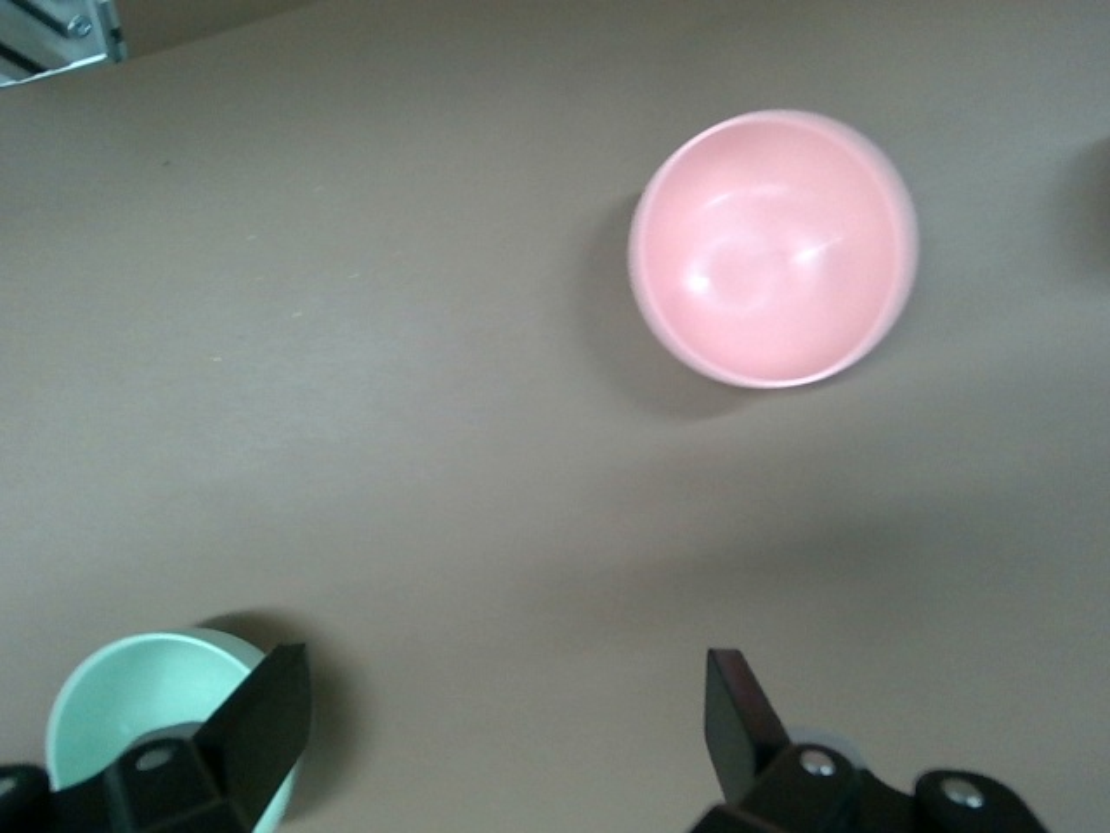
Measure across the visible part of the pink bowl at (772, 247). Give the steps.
True span ≈ 13.7 cm
Edges: (773, 111), (773, 386)
Span in the image = 386 − 111 = 275 px
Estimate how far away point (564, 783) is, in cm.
40.3
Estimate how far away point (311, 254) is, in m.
0.403
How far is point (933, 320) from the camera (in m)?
0.382
